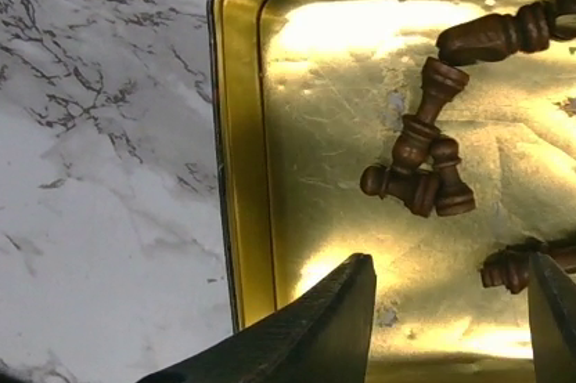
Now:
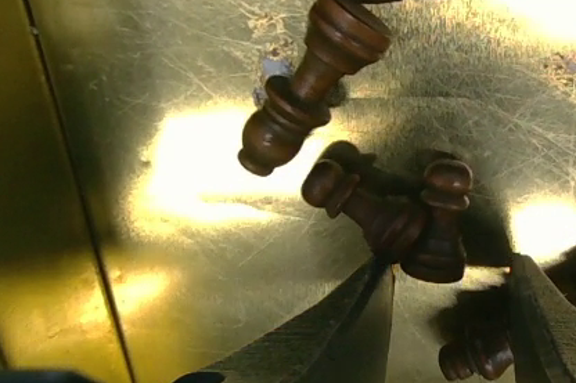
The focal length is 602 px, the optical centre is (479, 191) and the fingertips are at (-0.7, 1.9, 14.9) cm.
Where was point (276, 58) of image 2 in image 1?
[396, 94]
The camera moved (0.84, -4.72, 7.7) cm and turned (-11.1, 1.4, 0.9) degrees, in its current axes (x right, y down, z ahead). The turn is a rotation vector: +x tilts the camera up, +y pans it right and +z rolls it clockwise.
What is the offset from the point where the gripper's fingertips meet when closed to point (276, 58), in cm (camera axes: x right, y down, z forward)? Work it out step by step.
Match in image 1: (396, 94)
Lens distortion: small
With the camera's turn undone = (396, 94) rotated by (11.1, -1.4, -0.9) degrees = (374, -30)
Disparity in x = 374 − 276 = 98 px
Pixels from centre = 374 − 479 = -105 px
Depth = (focal length × move right − pixels from centre × move ahead) / disparity = (602 × 0.84 − (-105) × 7.7) / 98 = (505.68 − (-808.5)) / 98 = 1314.18 / 98 = 13.4 cm
Right of the camera = (x − centre x) × depth / focal length = (276 − 479) × 13.4 / 602 = -4.5 cm
Down from the camera = (y − centre y) × depth / focal length = (58 − 191) × 13.4 / 602 = -3.0 cm
Offset = (right, down, depth) − fingertips = (-4.5, -3.0, 13.4) − (-0.7, 1.9, 14.9) = (-3.8, -4.9, -1.5) cm
Would the fingertips close on that exact spot? no
